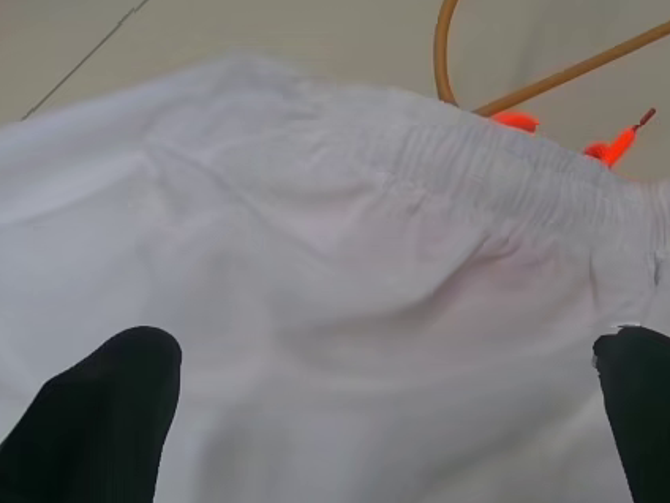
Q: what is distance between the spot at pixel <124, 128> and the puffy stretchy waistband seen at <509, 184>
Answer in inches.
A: Somewhere around 7.0 inches.
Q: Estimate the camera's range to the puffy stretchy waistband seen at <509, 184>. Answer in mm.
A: It's about 233 millimetres away.
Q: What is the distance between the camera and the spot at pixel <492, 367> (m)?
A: About 0.194 metres.
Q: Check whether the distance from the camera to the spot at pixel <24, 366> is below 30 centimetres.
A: yes
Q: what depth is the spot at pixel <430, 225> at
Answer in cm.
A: About 22.8 centimetres.
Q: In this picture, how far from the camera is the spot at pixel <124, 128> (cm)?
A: Maybe 29.5 centimetres.
